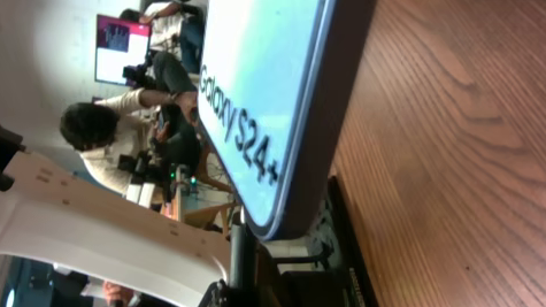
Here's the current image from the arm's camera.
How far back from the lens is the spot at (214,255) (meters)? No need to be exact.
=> About 0.31 m.
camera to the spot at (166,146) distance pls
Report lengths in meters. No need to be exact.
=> Looks like 1.79 m.
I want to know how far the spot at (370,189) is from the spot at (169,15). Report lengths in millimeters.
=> ~3497 mm
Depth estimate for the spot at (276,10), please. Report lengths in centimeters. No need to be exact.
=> 7 cm.
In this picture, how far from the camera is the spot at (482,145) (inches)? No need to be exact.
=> Around 12 in.
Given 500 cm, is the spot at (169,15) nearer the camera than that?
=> yes
